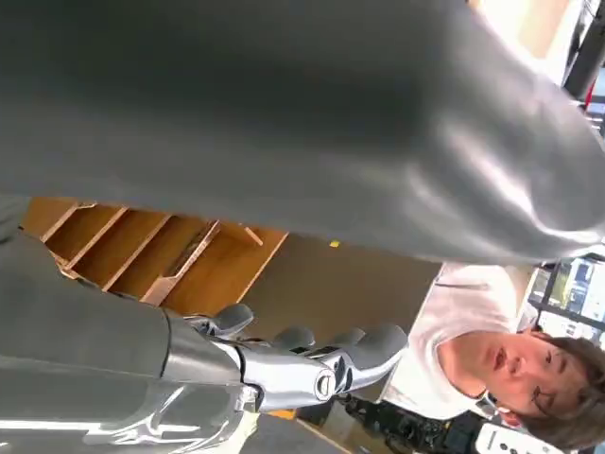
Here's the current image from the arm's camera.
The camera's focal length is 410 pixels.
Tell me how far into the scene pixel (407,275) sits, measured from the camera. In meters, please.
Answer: Approximately 0.416 meters.
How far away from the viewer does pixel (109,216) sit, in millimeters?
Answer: Approximately 272 millimeters.
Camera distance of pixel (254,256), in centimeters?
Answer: Approximately 34.7 centimeters.
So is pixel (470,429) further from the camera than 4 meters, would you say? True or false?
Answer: False.
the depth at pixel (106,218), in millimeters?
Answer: Approximately 271 millimeters.
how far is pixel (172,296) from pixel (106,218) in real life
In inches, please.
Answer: Approximately 3.9 inches.
